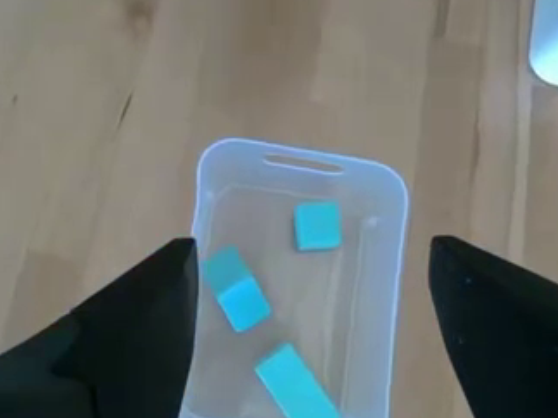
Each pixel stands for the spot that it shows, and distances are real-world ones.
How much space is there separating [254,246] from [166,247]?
13.27 inches

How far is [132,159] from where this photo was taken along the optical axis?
0.44 m

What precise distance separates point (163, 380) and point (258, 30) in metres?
0.43

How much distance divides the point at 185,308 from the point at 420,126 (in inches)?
16.00

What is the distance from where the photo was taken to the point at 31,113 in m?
0.44

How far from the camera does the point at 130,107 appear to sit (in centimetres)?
44.5

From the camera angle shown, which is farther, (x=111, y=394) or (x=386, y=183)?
(x=386, y=183)

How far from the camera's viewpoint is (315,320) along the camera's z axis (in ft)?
1.40

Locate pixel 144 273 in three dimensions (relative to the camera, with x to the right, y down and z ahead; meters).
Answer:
(-0.021, 0.010, 0.086)

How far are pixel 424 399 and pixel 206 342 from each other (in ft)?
0.54

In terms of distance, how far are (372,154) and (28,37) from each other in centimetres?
30.1

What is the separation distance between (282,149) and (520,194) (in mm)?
215

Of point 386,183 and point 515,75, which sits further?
point 515,75

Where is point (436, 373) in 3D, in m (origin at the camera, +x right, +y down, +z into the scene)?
(0.117, 0.122, 0.427)

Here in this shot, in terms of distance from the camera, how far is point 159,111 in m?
0.45

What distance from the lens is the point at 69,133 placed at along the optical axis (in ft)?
1.43

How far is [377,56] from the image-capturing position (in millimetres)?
474

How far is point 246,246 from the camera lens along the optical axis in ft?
1.42

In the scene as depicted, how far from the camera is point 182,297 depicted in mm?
86

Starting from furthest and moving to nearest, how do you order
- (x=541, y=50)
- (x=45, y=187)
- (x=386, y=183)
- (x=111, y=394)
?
(x=541, y=50), (x=45, y=187), (x=386, y=183), (x=111, y=394)

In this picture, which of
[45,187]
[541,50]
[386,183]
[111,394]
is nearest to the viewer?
[111,394]

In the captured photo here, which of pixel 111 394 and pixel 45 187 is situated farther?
pixel 45 187

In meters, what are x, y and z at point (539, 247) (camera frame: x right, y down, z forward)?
(0.208, 0.030, 0.453)
